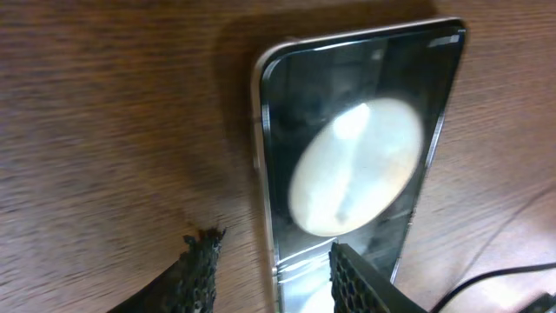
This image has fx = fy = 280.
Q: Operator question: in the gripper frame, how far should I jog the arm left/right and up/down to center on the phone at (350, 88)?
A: The gripper should go 2.0cm to the right and 5.5cm up.
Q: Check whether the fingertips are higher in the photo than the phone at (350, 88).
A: No.
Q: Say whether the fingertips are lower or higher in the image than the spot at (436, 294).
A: In the image, the fingertips appear higher than the spot at (436, 294).
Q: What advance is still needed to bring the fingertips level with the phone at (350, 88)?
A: 0.5cm forward.
